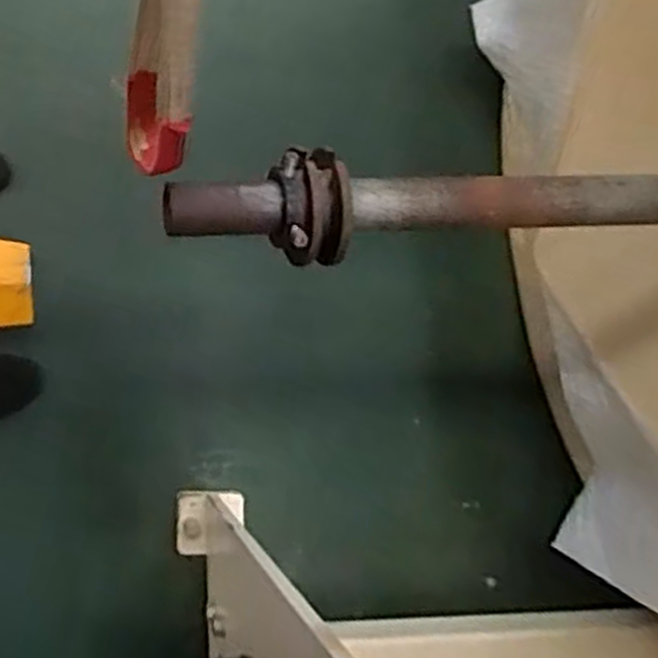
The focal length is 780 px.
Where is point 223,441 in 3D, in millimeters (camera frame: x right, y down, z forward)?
(-205, 203, 1546)

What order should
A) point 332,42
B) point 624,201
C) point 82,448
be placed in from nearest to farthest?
point 624,201
point 82,448
point 332,42

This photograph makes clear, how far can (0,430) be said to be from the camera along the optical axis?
1.485m

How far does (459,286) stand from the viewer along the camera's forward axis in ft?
5.598

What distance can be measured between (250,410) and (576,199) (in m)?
0.817

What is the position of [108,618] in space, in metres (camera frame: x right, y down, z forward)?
(-0.429, 0.539, 1.599)

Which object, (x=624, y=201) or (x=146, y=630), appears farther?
(x=146, y=630)

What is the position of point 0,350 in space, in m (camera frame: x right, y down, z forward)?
(-0.620, 0.051, 1.440)

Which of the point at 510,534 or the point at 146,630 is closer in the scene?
the point at 146,630

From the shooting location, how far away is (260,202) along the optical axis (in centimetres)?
80.1

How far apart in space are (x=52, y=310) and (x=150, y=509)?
407 millimetres

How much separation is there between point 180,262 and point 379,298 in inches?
16.16

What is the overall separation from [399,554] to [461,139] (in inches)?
31.82

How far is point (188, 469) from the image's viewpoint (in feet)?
5.008

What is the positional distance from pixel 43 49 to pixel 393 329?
3.003 feet

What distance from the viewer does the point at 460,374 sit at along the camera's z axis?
172.8 cm

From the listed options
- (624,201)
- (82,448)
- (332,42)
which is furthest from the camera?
(332,42)

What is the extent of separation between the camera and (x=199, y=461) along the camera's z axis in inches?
60.35

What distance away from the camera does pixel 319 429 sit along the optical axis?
5.381ft

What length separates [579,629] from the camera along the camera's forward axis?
1.682 m

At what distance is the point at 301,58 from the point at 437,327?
0.632 m

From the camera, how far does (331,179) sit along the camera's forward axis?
83.0cm
